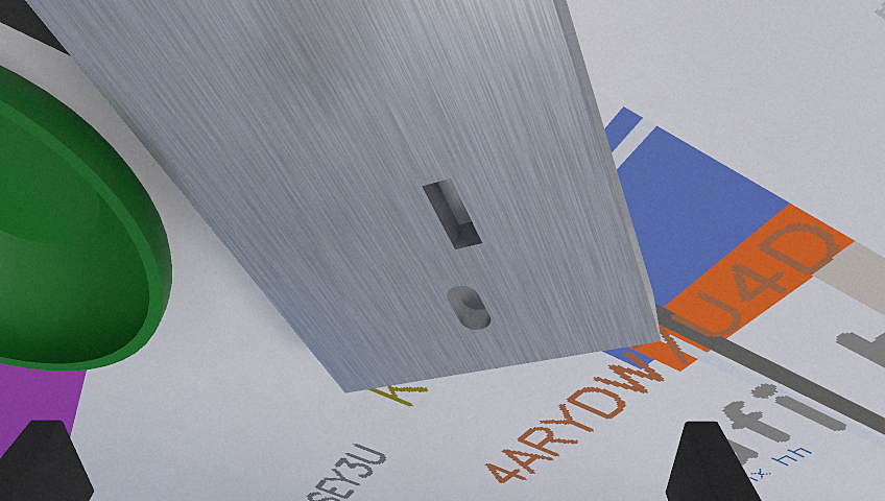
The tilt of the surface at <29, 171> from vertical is 90 deg.
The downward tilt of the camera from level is 47 deg.
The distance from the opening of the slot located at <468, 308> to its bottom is 6 mm.
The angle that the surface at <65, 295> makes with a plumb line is 58 deg.
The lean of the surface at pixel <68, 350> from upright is 8 deg.
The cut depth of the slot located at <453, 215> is 8 mm.
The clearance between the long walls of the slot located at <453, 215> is 6 mm.
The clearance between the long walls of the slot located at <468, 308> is 7 mm.
